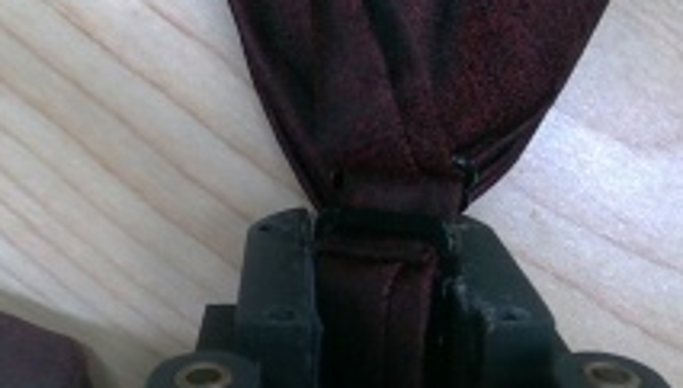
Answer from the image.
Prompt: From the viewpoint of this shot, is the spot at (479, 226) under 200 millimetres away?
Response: yes

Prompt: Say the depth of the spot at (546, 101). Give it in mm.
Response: 96 millimetres

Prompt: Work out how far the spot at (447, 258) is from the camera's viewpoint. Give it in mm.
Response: 87 millimetres

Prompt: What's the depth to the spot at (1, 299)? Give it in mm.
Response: 109 millimetres

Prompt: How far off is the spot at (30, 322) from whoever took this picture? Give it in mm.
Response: 110 millimetres

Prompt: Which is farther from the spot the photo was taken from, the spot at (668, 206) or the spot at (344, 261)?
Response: the spot at (668, 206)

